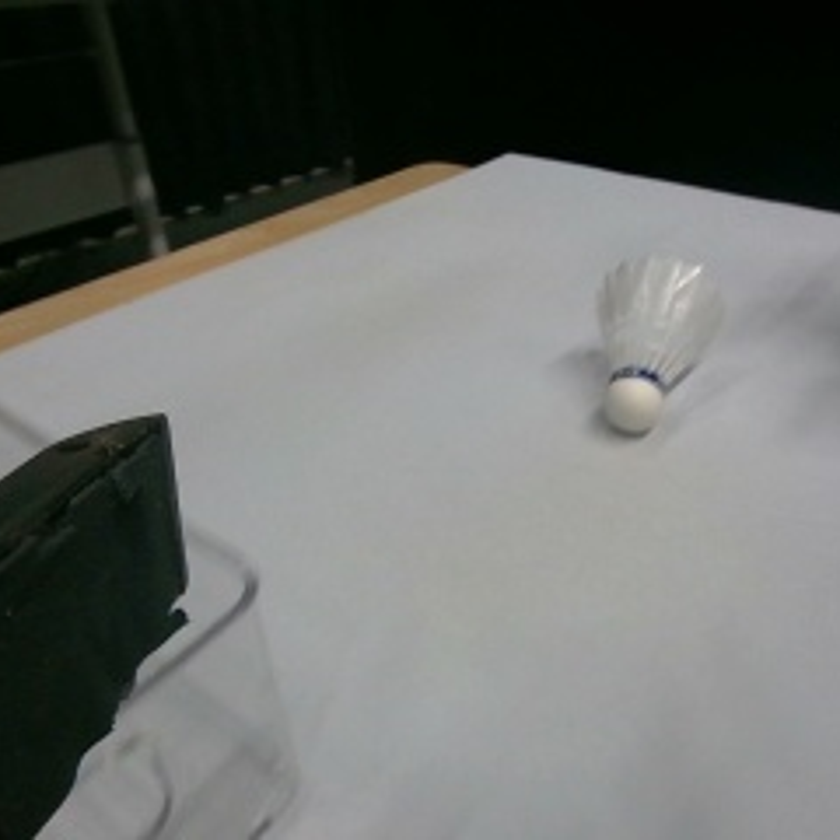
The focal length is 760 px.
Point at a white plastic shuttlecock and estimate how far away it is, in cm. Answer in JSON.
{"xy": [659, 309], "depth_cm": 34.5}
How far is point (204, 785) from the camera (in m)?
0.164
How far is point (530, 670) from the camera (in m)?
0.232
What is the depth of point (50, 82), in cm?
162.2
